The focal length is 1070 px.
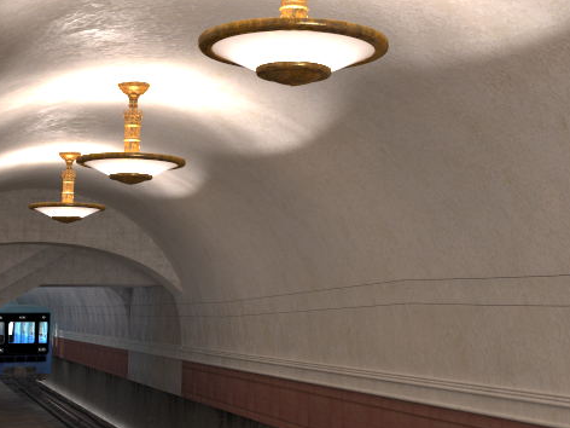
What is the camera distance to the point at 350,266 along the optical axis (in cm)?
1192

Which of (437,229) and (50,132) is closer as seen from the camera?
(437,229)

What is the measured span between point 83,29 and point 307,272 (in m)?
6.18

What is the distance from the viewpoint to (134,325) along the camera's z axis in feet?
84.1

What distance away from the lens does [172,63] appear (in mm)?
9388

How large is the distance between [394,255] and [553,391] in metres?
2.73

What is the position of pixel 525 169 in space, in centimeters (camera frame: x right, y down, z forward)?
(177, -32, 776)

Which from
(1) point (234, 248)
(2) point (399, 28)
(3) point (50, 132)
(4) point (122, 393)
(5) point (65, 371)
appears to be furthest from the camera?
(5) point (65, 371)

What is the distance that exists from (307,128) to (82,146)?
5.03 metres

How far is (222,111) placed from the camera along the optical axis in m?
10.9

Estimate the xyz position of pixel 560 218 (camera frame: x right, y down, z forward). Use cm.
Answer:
(201, 4, 771)

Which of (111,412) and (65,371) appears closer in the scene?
(111,412)

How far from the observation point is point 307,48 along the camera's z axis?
211 inches

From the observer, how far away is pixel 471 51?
7.04 metres

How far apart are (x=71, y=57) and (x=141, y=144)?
4983 mm

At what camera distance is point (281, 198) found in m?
12.6

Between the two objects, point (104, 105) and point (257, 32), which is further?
point (104, 105)

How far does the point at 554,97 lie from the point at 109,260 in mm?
16245

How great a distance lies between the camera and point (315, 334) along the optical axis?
13584 millimetres

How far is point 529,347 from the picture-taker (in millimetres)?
8679

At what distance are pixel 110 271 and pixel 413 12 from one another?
15989 millimetres

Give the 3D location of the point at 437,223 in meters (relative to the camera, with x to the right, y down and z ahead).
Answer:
(1.36, 0.08, 9.53)

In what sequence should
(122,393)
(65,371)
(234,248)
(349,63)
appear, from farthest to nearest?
(65,371) > (122,393) > (234,248) > (349,63)
